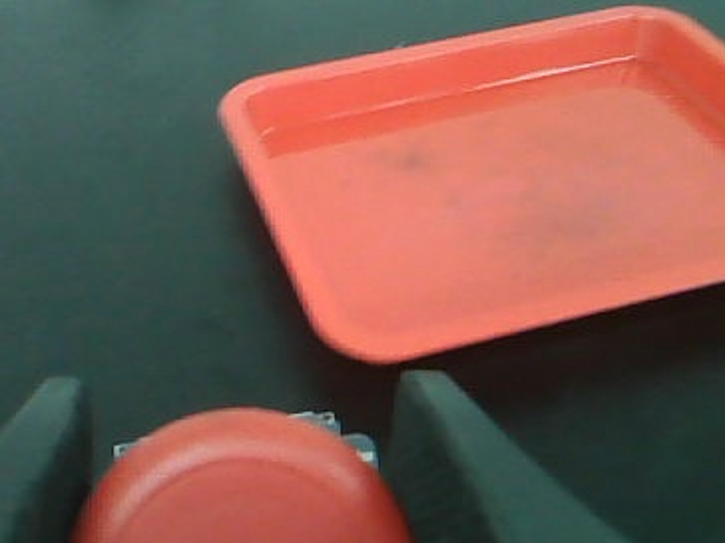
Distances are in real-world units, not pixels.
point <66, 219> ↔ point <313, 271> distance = 18 cm.
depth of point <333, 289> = 53 cm.
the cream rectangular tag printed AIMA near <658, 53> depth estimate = Cream rectangular tag printed AIMA not found.
